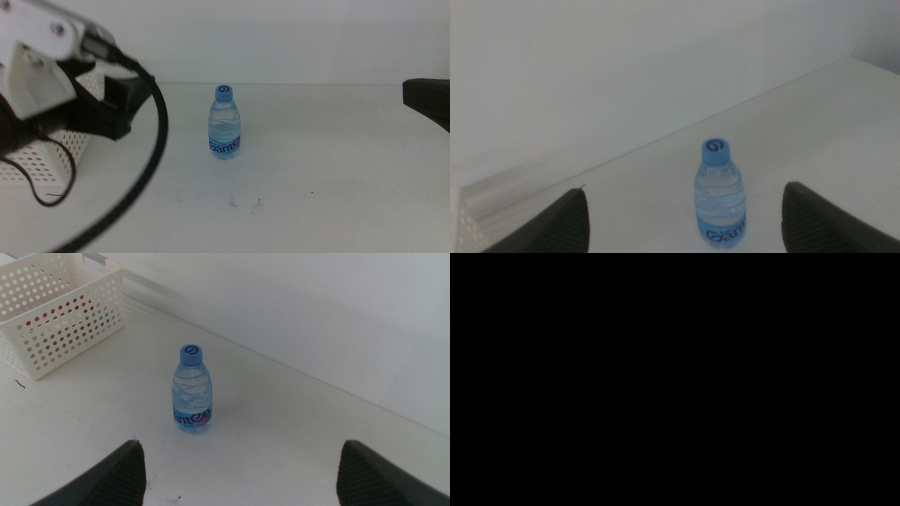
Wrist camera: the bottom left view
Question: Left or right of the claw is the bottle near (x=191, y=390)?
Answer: Left.

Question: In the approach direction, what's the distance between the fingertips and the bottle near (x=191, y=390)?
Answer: 0.335m.

